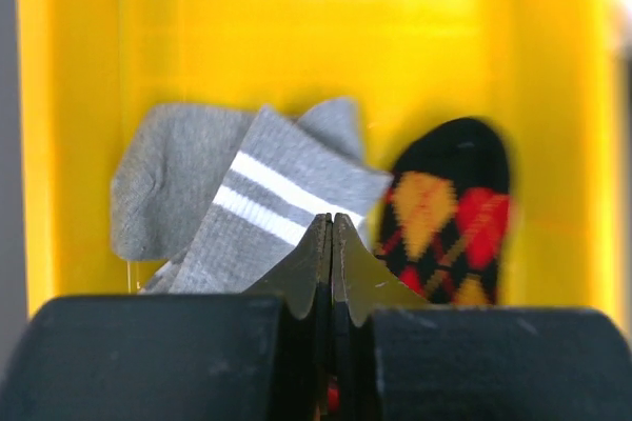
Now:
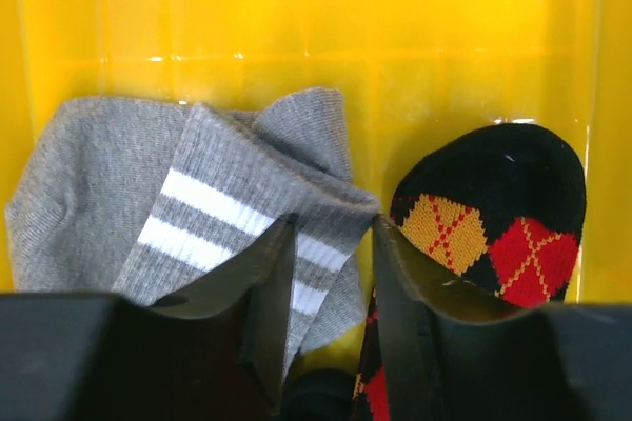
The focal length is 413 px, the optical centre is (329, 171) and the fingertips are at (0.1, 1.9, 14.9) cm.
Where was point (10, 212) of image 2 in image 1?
[115, 182]
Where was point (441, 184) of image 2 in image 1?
[423, 162]
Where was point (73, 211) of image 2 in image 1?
[159, 184]
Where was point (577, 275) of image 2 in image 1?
[513, 226]
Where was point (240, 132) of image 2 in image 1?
[295, 125]
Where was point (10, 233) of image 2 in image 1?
[114, 197]
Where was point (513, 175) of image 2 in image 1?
[468, 155]
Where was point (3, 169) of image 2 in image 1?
[110, 152]
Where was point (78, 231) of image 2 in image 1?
[157, 202]
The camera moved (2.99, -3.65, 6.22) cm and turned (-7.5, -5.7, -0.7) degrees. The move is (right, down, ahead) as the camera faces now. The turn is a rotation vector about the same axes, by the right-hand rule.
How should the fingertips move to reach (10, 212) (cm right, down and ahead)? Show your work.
Match in image 1: (115, 182)
Lens distortion: small
Without the rotation = (115, 182) rotated by (7.5, 5.7, 0.7) degrees = (164, 126)
Parallax in x = 164 - 10 = 154 px
Pixels from centre = 164 - 329 = -165 px
Depth = (focal length * move right - pixels from centre * move ahead) / parallax = (413 * 2.99 - (-165) * 6.22) / 154 = (1234.87 - (-1026.3)) / 154 = 2261.17 / 154 = 14.7 cm
Right of the camera ~ -11.6 cm
Down from the camera ~ 1.5 cm
Offset = (right, down, depth) - fingertips = (-11.6, 1.5, 14.7) - (0.1, 1.9, 14.9) = (-11.7, -0.4, -0.2) cm
Between the fingers? no
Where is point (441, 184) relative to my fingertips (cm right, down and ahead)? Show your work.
Match in image 1: (423, 162)
Lens distortion: small
Without the rotation = (423, 162) rotated by (7.5, 5.7, 0.7) degrees = (469, 108)
Parallax in y = 108 - 184 = -76 px
Pixels from centre = 108 - 171 = -63 px
Depth = (focal length * move down - pixels from centre * move ahead) / parallax = (413 * (-3.65) - (-63) * 6.22) / (-76) = (-1507.45 - (-391.86)) / (-76) = -1115.59 / (-76) = 14.7 cm
Right of the camera = (x - centre x) * depth / focal length = (441 - 329) * 14.7 / 413 = 4.0 cm
Down from the camera = (y - centre y) * depth / focal length = (184 - 171) * 14.7 / 413 = 0.5 cm
Offset = (right, down, depth) - fingertips = (4.0, 0.5, 14.7) - (0.1, 1.9, 14.9) = (3.9, -1.4, -0.2) cm
Between the fingers? maybe
